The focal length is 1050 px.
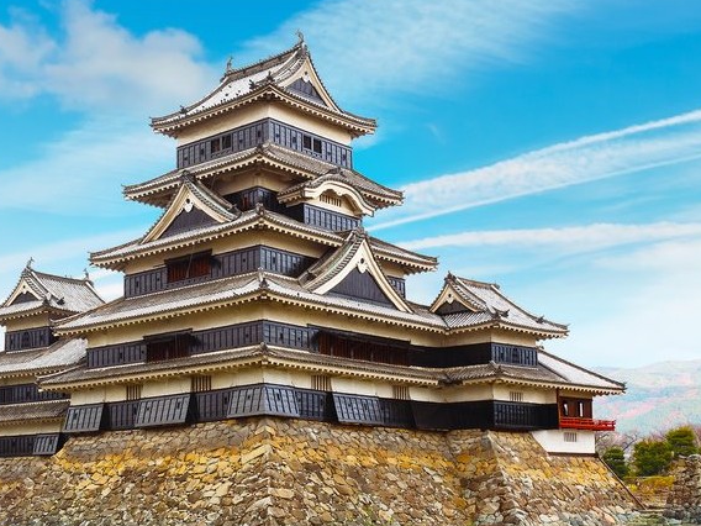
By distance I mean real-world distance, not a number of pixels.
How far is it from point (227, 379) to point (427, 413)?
1029cm

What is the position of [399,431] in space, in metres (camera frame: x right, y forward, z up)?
(2.05, 45.10, -7.16)

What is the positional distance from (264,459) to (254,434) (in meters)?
1.41

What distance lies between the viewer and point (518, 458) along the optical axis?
46142 mm

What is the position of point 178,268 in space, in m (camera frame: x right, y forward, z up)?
(-7.74, 46.75, -0.26)

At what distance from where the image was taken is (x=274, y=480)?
121 feet

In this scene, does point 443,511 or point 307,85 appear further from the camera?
point 307,85

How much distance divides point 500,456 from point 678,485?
30.7ft

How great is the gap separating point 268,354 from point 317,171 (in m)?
11.8

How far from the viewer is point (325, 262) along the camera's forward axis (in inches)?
1776

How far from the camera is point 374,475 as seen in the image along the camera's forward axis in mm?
41157

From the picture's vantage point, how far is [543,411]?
162 ft

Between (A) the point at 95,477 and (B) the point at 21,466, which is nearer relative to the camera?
(A) the point at 95,477

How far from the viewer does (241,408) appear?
40.0m

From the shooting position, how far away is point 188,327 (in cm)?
4355

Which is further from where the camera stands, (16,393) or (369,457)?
(16,393)

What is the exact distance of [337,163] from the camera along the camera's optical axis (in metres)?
51.4

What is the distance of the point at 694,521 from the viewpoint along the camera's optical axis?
156 feet

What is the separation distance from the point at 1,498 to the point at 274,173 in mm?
19882

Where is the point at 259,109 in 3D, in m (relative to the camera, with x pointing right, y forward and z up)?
(-4.16, 47.75, 7.05)

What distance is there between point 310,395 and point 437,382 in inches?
295
